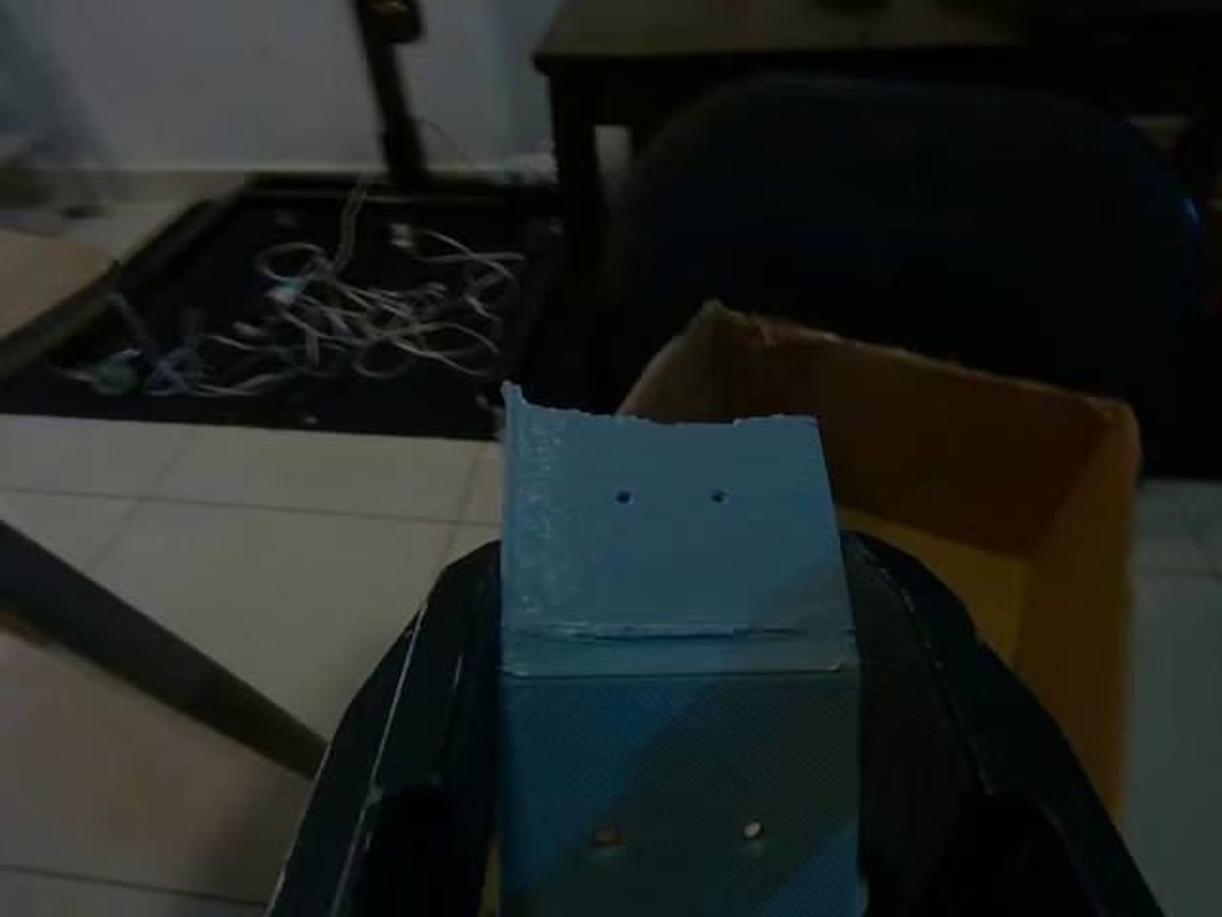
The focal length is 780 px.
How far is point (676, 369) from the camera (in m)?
0.598
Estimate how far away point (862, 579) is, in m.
0.092
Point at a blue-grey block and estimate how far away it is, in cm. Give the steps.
Location: (680, 679)
Opposite edges: (503, 653), (856, 653)
Apparent size = 856 − 503 = 353 px
Physical size ≈ 3.7 cm
Distance = focal length × physical size ÷ apparent size = 780 × 3.7 ÷ 353 = 8.2 cm
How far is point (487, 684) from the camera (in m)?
0.078
